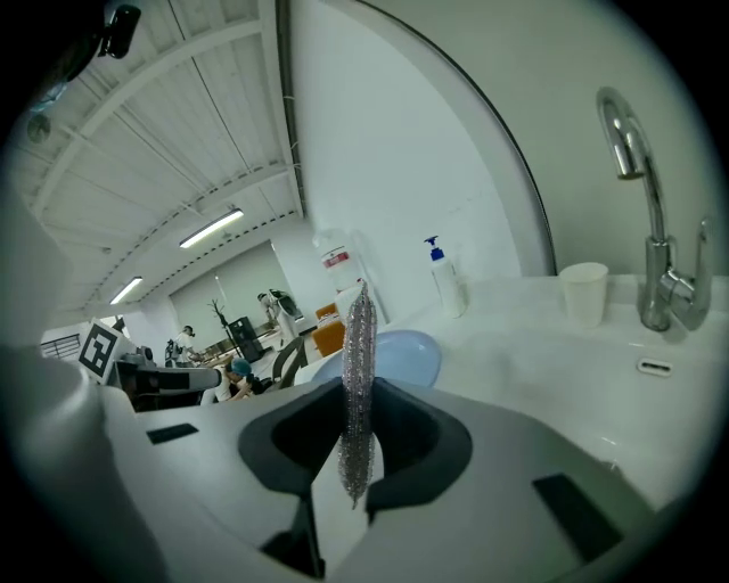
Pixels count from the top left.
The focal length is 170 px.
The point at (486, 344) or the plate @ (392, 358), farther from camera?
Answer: I'd go with the plate @ (392, 358).
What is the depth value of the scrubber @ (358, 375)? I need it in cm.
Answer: Approximately 9.3 centimetres.
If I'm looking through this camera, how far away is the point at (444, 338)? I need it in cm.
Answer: Around 33.9 centimetres.
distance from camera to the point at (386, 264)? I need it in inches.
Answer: I'd estimate 36.8 inches.
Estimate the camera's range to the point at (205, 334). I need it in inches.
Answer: It's about 128.1 inches away.
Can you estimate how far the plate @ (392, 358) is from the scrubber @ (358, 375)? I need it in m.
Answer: My estimate is 0.269 metres.
